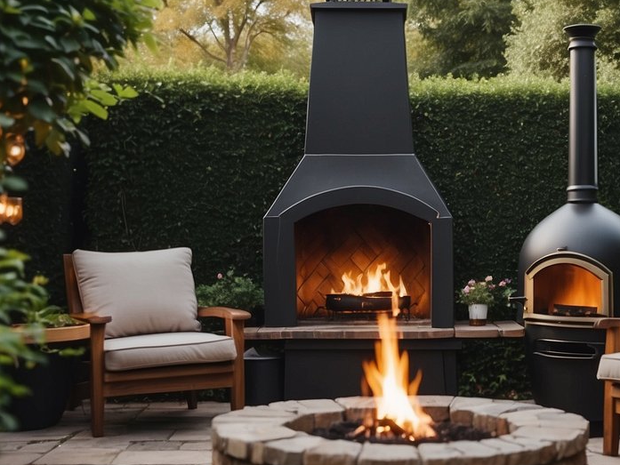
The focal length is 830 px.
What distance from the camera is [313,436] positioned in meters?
3.16

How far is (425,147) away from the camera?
18.9 feet

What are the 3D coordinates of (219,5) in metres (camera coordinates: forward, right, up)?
(14.65, -1.57, 3.96)

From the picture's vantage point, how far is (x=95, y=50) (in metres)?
3.04

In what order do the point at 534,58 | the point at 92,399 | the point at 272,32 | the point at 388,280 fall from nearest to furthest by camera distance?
the point at 92,399
the point at 388,280
the point at 534,58
the point at 272,32

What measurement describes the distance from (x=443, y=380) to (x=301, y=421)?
1.83 meters

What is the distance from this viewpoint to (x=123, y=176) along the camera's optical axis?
223 inches

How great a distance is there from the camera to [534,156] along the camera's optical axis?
569 cm

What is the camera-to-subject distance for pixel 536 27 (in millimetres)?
10345

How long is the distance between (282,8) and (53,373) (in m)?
11.0

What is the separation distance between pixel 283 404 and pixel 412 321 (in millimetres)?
1958

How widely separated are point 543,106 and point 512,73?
5.10 meters

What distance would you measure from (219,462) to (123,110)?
3181 mm

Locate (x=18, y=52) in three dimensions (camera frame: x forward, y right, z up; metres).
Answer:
(2.73, -0.92, 0.57)

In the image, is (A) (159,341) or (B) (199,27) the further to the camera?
(B) (199,27)

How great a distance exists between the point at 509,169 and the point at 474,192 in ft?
0.96

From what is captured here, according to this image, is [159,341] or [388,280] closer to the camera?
[159,341]

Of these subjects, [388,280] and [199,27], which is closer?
[388,280]

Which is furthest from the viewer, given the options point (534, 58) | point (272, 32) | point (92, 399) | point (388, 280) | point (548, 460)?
point (272, 32)

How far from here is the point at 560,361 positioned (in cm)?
464

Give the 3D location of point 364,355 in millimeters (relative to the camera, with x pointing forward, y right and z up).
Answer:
(5036, 330, -739)

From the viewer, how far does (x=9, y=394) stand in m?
4.34

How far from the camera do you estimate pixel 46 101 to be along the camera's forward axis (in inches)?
118
